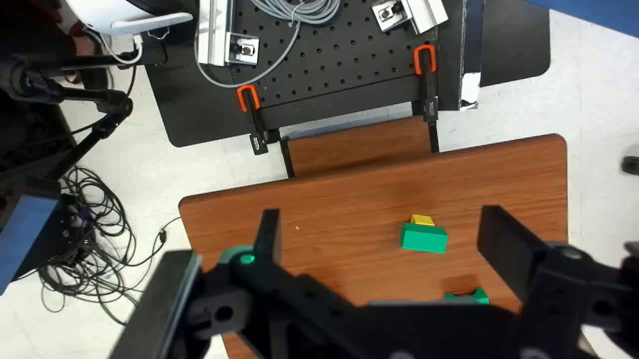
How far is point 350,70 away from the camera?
1.850 ft

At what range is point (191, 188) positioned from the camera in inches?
59.62

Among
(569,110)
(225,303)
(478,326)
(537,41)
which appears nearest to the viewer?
(478,326)

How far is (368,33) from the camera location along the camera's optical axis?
21.36 inches

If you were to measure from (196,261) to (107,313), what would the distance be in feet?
6.33

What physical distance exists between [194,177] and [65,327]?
102.4 cm

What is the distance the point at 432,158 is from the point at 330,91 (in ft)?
0.62

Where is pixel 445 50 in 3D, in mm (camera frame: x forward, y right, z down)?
(530, 181, -189)

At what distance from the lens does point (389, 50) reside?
21.59 inches

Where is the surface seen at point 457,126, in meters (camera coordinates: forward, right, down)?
(1.246, 0.467, -0.185)

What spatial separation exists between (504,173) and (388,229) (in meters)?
0.19

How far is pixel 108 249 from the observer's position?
1658 millimetres

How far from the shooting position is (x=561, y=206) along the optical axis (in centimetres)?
54.6

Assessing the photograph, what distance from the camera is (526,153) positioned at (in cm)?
53.1

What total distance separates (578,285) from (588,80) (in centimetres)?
135.9

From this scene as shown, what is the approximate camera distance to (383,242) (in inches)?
23.38

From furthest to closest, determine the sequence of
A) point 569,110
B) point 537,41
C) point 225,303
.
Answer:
point 569,110
point 537,41
point 225,303

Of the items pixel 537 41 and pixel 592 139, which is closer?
pixel 537 41

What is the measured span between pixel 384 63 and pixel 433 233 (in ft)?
0.86

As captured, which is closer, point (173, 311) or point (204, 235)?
point (173, 311)

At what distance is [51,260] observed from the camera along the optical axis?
1538 millimetres

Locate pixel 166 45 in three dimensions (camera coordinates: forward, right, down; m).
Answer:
(0.588, -0.246, -0.219)
